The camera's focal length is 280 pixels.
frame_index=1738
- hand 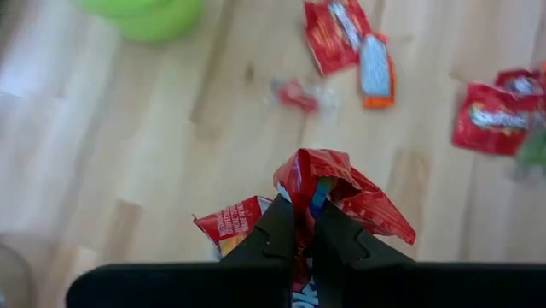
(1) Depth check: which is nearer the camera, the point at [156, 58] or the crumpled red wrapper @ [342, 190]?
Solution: crumpled red wrapper @ [342, 190]
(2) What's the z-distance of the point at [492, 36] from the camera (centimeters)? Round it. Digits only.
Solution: 31
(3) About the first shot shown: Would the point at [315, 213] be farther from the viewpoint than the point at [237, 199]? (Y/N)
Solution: N
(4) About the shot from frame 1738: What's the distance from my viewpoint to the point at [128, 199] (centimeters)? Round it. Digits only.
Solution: 28
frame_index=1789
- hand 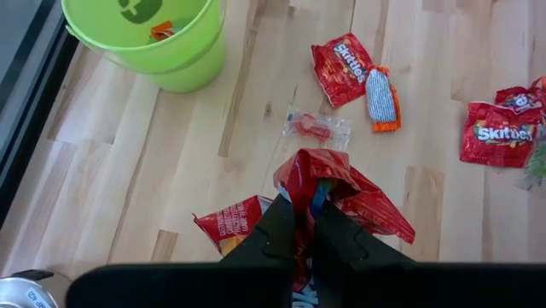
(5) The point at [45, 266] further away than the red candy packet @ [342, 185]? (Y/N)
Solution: Y
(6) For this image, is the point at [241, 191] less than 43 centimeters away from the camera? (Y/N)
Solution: Y
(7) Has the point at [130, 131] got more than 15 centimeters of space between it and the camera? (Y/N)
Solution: Y
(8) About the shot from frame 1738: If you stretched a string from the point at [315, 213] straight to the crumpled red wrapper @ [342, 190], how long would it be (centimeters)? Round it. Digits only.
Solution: 2
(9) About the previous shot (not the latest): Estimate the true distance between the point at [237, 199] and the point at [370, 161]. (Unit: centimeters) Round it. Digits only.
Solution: 15
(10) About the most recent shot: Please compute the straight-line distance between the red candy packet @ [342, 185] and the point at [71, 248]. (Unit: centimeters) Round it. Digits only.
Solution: 34
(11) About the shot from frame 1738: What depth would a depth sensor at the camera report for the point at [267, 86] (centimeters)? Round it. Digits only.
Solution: 30
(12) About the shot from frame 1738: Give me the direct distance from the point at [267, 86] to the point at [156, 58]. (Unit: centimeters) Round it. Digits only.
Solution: 12
